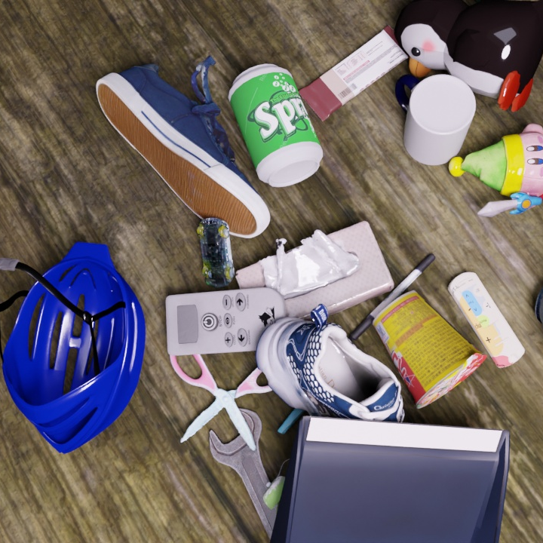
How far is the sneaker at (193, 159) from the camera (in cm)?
89.0
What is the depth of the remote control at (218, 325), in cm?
82.9
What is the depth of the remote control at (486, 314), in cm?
85.1
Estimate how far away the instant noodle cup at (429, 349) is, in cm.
81.5
